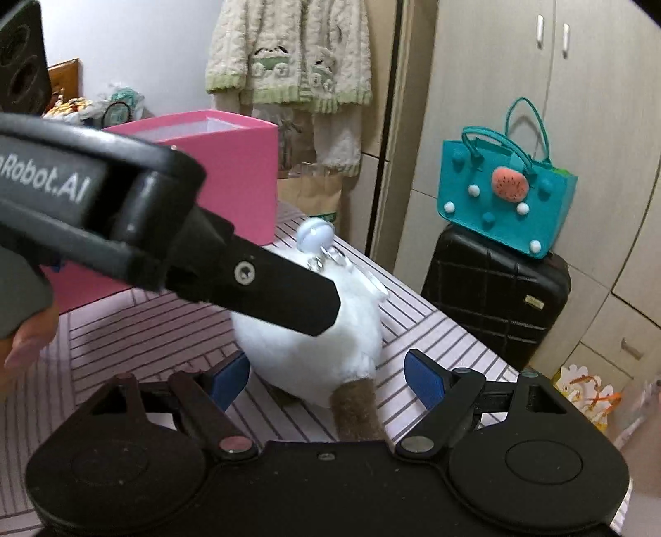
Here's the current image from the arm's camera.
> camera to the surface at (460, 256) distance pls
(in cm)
I'd say 66.7cm.
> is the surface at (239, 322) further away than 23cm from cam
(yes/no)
No.
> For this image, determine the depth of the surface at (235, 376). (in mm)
It's roughly 112mm from the lens.
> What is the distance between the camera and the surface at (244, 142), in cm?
Roughly 21.3cm from the viewpoint.
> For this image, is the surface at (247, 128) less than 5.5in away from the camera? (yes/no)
No.
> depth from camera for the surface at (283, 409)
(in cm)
Roughly 15.3cm from the viewpoint.
